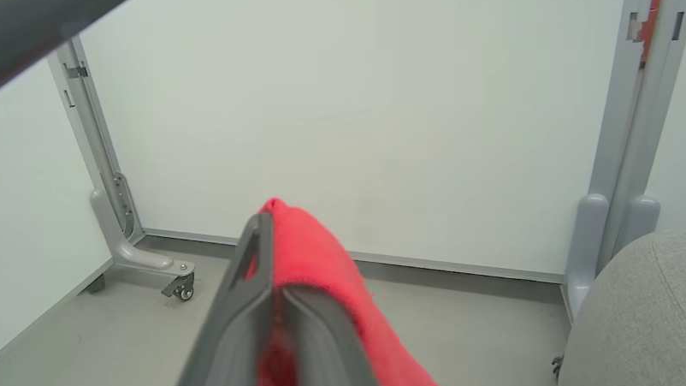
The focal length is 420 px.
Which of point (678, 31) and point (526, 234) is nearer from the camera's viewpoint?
point (678, 31)

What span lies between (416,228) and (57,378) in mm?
735

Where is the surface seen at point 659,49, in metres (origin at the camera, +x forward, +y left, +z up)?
(0.627, -0.415, 0.191)

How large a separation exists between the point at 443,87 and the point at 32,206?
2.503 feet

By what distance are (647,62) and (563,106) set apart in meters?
0.11

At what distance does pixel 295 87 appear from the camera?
760 millimetres

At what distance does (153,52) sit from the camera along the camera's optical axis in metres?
0.79

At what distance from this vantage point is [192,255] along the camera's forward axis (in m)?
1.04

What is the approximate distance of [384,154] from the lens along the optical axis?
0.78 meters

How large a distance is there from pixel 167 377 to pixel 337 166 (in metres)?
0.50

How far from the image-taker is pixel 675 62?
0.63 metres

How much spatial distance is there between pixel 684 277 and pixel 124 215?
1.02 m

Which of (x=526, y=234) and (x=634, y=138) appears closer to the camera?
(x=634, y=138)

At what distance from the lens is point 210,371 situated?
0.06m

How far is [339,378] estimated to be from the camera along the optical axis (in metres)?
0.07

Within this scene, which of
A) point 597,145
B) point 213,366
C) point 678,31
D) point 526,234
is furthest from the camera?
point 526,234

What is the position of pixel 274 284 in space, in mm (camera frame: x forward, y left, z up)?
(84, 14, -19)

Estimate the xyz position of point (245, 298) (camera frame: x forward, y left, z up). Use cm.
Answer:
(7.9, 1.9, -2.0)

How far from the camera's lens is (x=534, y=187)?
74.5 centimetres

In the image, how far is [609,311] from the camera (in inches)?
17.33

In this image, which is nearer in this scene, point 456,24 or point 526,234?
point 456,24

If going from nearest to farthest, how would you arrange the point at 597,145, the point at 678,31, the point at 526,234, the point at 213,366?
1. the point at 213,366
2. the point at 678,31
3. the point at 597,145
4. the point at 526,234

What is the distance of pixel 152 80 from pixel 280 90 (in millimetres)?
288
